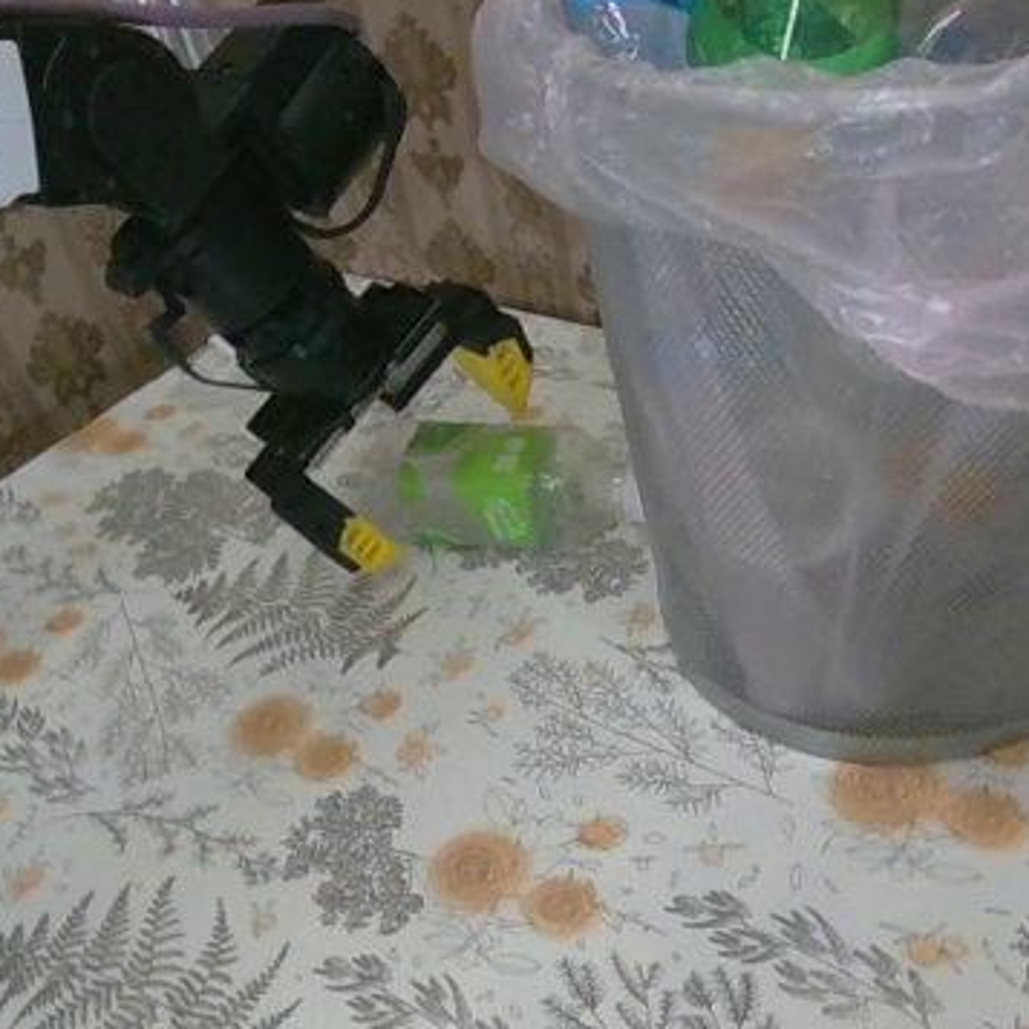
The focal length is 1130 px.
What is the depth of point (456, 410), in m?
0.73
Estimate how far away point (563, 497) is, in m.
0.62
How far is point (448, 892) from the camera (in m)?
0.47
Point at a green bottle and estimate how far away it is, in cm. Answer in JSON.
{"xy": [837, 33], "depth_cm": 32.5}
